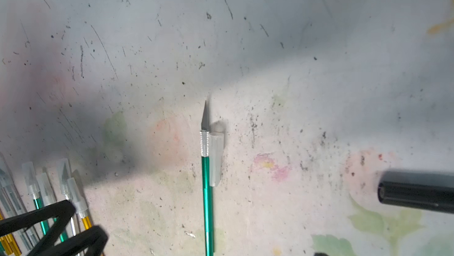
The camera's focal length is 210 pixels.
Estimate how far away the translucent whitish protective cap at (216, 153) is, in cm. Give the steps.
Real size: about 4.4 cm
Edges: (216, 132), (216, 186)
Apparent size = 186 - 132 = 54 px
Distance from the camera = focal length * real size / apparent size = 210 * 4.4 / 54 = 17.1 cm
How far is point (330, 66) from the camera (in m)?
0.133
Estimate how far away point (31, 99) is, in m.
0.257
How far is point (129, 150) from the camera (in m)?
0.215
